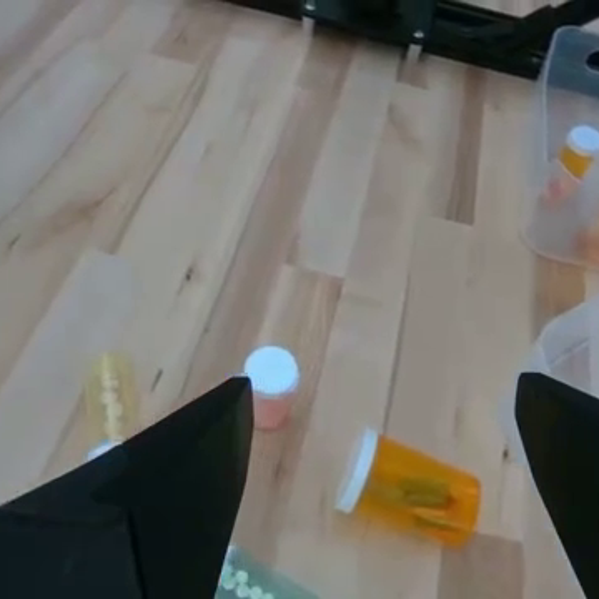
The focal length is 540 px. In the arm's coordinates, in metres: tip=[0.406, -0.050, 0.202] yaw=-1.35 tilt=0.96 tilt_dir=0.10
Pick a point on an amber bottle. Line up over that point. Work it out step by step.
Amber bottle: pixel (415, 488)
Spot straight below the gripper: (289, 567)
Offset right in the picture ~ 0.059 m
Offset up in the picture ~ 0.033 m
Picture right, in the arm's axes = (cos(yaw), sin(yaw)) = (cos(-1.35), sin(-1.35)) = (0.219, -0.976)
Picture up, in the arm's axes = (-sin(yaw), cos(yaw)) = (0.976, 0.219)
Move = offset right * picture right + offset up * picture up = 0.059 * (0.219, -0.976) + 0.033 * (0.976, 0.219) = (0.045, -0.050) m
Goal = tip + move = (0.406, -0.050) + (0.045, -0.050) = (0.451, -0.100) m
Length of the move = sqrt(0.045**2 + (-0.050)**2) = 0.067 m
Already lined up (within 0.02 m)? 0.067 >= 0.02, so no
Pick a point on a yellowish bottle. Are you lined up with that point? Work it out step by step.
Yellowish bottle: pixel (107, 396)
Spot straight below the gripper: (289, 567)
Offset right in the picture ~ -0.108 m
Offset up in the picture ~ 0.085 m
Picture right, in the arm's axes = (cos(yaw), sin(yaw)) = (cos(-1.35), sin(-1.35)) = (0.219, -0.976)
Picture up, in the arm's axes = (-sin(yaw), cos(yaw)) = (0.976, 0.219)
Move = offset right * picture right + offset up * picture up = -0.108 * (0.219, -0.976) + 0.085 * (0.976, 0.219) = (0.059, 0.124) m
Goal = tip + move = (0.406, -0.050) + (0.059, 0.124) = (0.465, 0.074) m
Length of the move = sqrt(0.059**2 + 0.124**2) = 0.137 m
Lined up (within 0.02 m)? 0.137 >= 0.02, so no
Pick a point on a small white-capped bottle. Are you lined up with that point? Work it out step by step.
Small white-capped bottle: pixel (273, 381)
Spot straight below the gripper: (289, 567)
Offset right in the picture ~ -0.017 m
Offset up in the picture ~ 0.075 m
Picture right, in the arm's axes = (cos(yaw), sin(yaw)) = (cos(-1.35), sin(-1.35)) = (0.219, -0.976)
Picture up, in the arm's axes = (-sin(yaw), cos(yaw)) = (0.976, 0.219)
Move = offset right * picture right + offset up * picture up = -0.017 * (0.219, -0.976) + 0.075 * (0.976, 0.219) = (0.069, 0.033) m
Goal = tip + move = (0.406, -0.050) + (0.069, 0.033) = (0.475, -0.017) m
Length of the move = sqrt(0.069**2 + 0.033**2) = 0.076 m
Lined up (within 0.02 m)? 0.076 >= 0.02, so no
